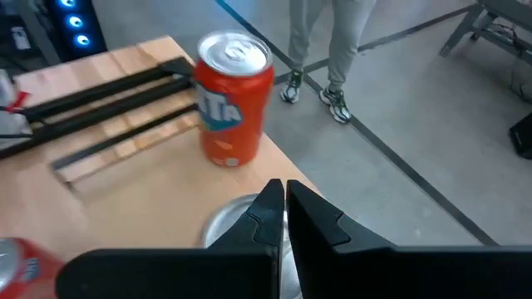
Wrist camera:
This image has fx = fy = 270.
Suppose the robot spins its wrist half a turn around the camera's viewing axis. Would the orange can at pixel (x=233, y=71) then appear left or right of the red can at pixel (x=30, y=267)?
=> left
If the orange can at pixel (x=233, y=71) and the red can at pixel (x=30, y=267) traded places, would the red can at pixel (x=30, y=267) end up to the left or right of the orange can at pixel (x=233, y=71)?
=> right
